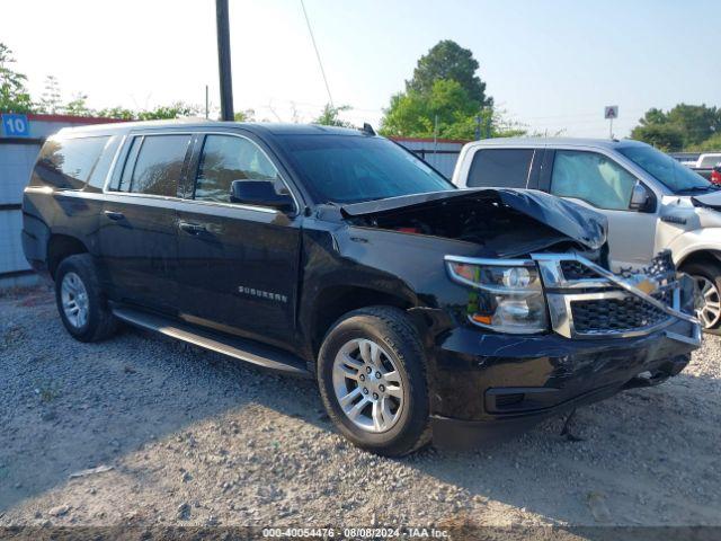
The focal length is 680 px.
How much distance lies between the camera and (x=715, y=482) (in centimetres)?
362

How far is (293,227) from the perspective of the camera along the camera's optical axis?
421 cm

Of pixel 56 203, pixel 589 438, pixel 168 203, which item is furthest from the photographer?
pixel 56 203

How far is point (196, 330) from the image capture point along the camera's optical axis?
5062mm

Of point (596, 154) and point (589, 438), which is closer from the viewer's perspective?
point (589, 438)

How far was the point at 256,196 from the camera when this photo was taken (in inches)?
163

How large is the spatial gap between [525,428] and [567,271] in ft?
2.74

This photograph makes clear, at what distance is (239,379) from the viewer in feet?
17.0

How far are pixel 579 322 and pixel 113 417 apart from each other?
304 cm

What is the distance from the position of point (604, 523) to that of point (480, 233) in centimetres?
168

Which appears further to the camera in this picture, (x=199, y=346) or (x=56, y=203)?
(x=56, y=203)

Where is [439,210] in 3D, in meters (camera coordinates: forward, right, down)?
(4.13, 0.48, -0.37)

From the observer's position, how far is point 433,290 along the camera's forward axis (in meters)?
3.50

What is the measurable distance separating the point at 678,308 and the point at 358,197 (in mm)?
2086

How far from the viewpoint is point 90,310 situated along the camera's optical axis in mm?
5906

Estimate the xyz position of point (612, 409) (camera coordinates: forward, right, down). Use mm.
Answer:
(4551, 1688, 933)

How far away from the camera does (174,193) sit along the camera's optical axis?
5102mm

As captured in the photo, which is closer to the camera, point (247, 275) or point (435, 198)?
point (435, 198)

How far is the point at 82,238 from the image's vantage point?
19.4 ft

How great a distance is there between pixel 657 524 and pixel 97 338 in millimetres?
4755

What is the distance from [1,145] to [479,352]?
7.65 metres

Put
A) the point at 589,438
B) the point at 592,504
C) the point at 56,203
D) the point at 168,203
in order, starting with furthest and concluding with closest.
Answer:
1. the point at 56,203
2. the point at 168,203
3. the point at 589,438
4. the point at 592,504

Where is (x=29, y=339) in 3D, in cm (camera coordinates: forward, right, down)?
(632, -308, 65)
